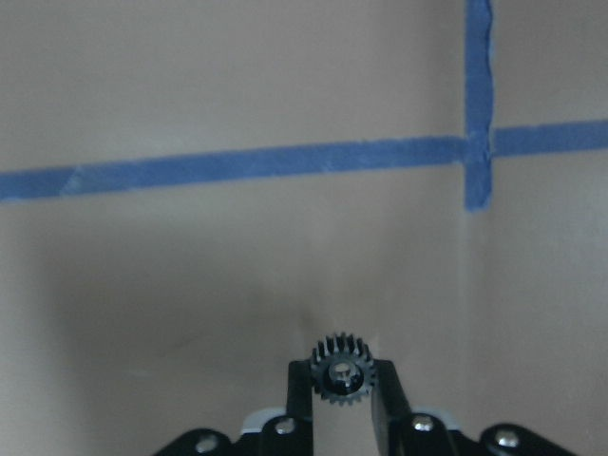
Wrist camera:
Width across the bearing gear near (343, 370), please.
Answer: 20 mm.
